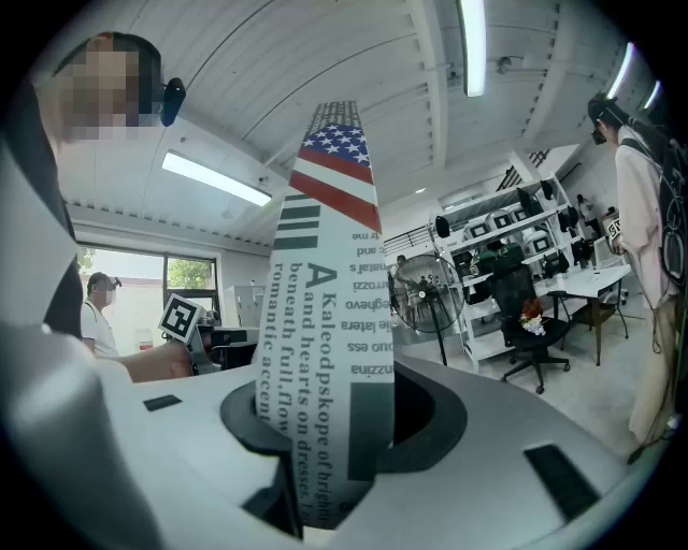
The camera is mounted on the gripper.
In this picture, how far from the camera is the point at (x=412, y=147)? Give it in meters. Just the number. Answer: 1.868
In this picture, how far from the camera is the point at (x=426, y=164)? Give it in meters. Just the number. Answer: 2.238
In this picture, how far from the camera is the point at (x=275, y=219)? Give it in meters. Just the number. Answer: 2.835
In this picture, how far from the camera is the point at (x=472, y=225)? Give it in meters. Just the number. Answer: 1.658
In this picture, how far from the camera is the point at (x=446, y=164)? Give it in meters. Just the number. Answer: 2.120
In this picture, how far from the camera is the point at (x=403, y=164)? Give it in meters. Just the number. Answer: 2.198
